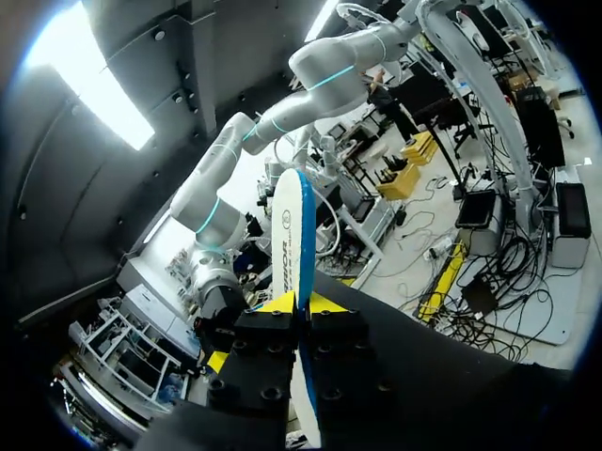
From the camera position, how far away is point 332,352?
0.065 m

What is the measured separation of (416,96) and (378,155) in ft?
5.508

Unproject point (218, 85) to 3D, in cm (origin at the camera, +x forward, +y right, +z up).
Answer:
(297.9, -165.3, 267.0)

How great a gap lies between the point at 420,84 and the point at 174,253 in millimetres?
5307

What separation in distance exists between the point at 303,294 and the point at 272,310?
21 millimetres

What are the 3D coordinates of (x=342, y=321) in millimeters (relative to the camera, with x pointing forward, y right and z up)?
(78, 18, -45)

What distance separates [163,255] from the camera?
3986mm

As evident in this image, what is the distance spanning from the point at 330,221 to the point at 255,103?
12.897 feet

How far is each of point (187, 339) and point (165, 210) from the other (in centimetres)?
289.8

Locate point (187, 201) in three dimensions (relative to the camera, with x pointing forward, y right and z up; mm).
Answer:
(365, -240, 40)

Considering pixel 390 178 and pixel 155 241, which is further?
pixel 155 241

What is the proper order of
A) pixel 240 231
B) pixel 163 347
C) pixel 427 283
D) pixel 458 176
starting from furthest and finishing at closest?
pixel 163 347, pixel 458 176, pixel 427 283, pixel 240 231

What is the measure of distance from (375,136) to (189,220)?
5978 mm

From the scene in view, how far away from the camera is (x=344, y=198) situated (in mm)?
1909

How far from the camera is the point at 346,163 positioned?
6.620ft

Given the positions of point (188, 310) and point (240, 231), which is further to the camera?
point (188, 310)

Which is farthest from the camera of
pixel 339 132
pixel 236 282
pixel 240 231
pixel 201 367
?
pixel 339 132

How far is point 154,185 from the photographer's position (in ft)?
11.657

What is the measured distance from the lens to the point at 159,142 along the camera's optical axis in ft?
9.291

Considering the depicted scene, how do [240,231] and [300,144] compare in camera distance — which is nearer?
[240,231]

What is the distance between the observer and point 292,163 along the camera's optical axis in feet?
4.519

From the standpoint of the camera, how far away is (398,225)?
1760 mm

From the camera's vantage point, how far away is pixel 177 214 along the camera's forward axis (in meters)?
0.364
